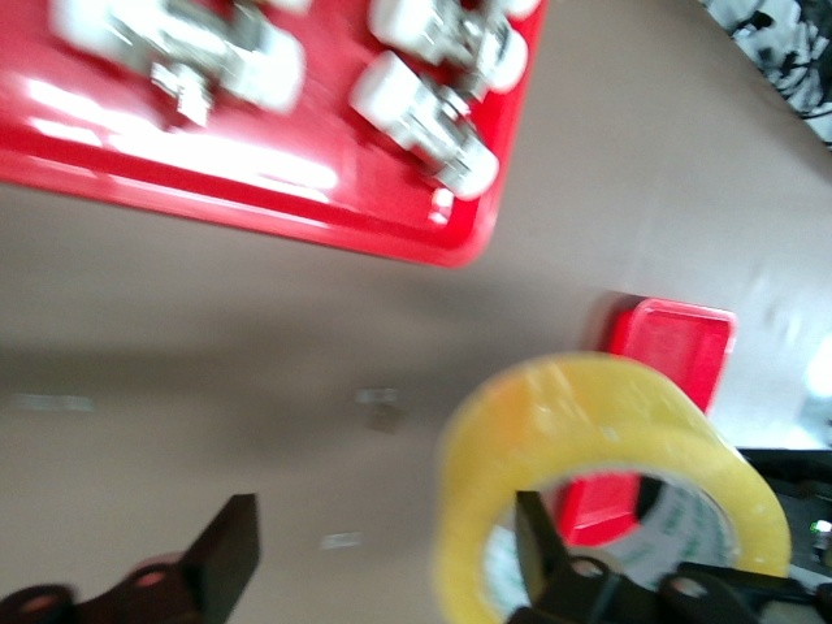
Question: The gripper should point straight at the red tray at (310,174). How far must it move in each in-plane direction in cm? Return JSON. Use signs: + is right and down.
Answer: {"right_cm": -6.3, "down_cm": -14.2}

Question: how far till the fingertips are even with the tape at (555,419)
(Unit: cm) Return JSON.
Answer: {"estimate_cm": 1.3}

Question: how much sideways and how much vertical for the gripper to target the tape at (555,419)
(Unit: cm) Return JSON. Use signs: + is right and down.
Answer: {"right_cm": 5.7, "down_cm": -2.6}

